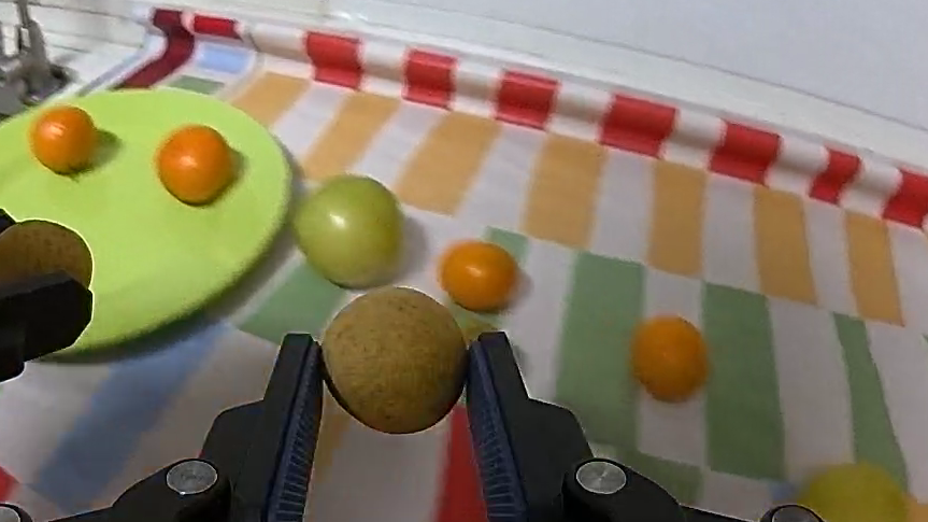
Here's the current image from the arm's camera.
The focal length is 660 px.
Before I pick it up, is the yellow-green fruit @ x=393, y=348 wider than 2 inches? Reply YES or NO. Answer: NO.
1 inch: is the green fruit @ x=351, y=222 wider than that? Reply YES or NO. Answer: YES.
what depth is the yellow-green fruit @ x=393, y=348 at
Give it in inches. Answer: 4.5
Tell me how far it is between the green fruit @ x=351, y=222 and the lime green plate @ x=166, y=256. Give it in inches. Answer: 3.8
